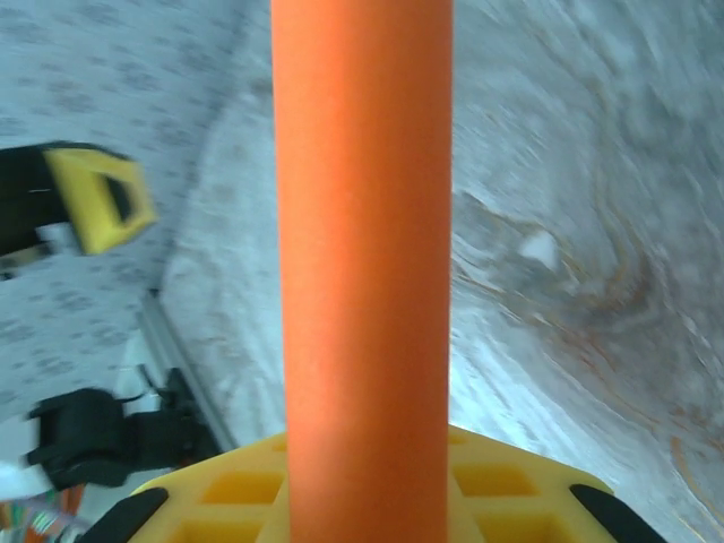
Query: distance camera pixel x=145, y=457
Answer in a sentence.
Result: The estimated depth of pixel x=145, y=457 from the camera is 45.4 centimetres.
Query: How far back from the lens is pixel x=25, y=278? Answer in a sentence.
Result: Looking through the camera, pixel x=25, y=278 is about 62.1 centimetres away.
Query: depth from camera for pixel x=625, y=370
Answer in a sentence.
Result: The camera sees pixel x=625, y=370 at a depth of 20.1 centimetres.
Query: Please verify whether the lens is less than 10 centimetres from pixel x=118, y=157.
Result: no
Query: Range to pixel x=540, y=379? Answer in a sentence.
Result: The estimated depth of pixel x=540, y=379 from the camera is 22.9 centimetres.
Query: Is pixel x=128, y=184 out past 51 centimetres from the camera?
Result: no
